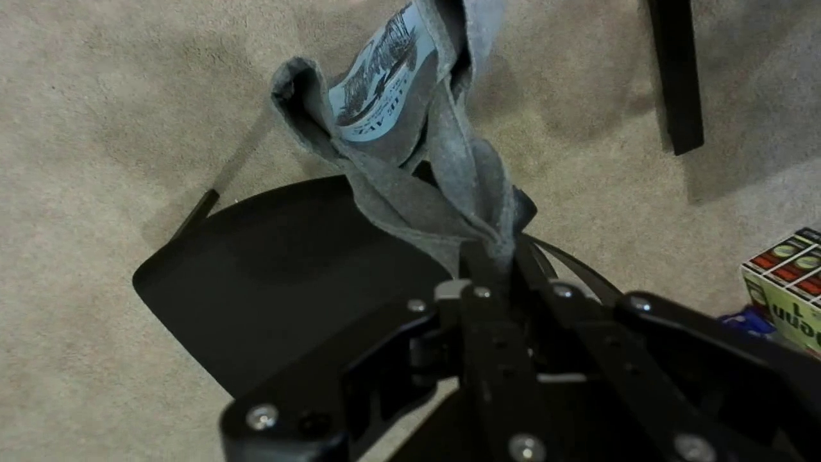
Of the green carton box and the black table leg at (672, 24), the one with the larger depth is the green carton box.
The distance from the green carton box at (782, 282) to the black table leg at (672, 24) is 80.8 centimeters.
